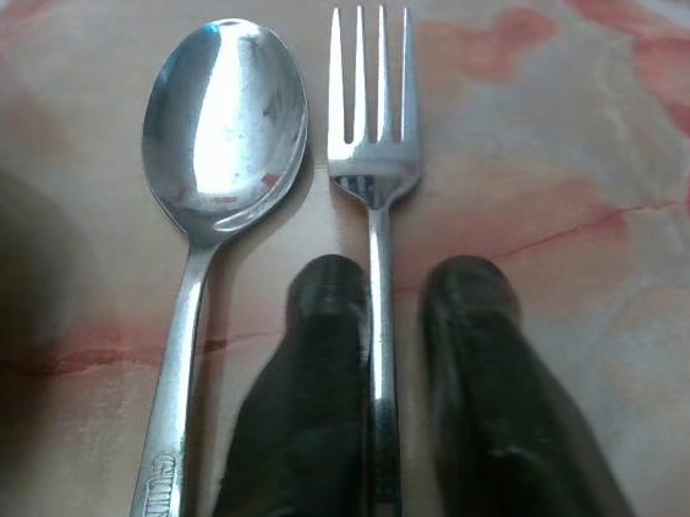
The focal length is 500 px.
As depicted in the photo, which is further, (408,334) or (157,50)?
(157,50)

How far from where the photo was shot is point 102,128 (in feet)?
0.45

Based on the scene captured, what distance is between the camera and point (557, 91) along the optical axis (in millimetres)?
140

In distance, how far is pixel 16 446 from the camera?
0.10m

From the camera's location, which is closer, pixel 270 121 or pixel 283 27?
pixel 270 121

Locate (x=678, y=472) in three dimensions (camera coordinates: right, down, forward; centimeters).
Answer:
(6.1, 3.9, 8.8)

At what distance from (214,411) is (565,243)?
8.5 cm

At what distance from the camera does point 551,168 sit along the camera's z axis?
12.5cm

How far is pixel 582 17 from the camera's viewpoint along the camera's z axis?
0.518 ft

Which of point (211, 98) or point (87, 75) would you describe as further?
point (87, 75)

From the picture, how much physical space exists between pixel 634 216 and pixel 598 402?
0.159 ft

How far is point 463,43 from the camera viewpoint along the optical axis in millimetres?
152

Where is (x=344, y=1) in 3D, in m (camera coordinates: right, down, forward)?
(0.000, -0.085, 0.164)

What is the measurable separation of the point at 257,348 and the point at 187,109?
0.200 ft

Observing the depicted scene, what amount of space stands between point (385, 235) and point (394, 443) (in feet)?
0.15

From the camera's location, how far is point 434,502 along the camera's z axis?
8.3 centimetres

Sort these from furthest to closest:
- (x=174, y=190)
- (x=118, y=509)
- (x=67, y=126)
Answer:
(x=67, y=126) > (x=174, y=190) > (x=118, y=509)

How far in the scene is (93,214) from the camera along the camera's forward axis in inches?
4.82

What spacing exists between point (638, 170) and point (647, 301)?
0.04m

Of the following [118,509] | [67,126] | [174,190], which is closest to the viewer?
[118,509]

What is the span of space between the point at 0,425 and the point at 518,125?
0.452 ft

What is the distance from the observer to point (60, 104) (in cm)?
14.5

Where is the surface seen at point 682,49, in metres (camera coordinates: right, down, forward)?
(0.104, -0.064, 0.149)
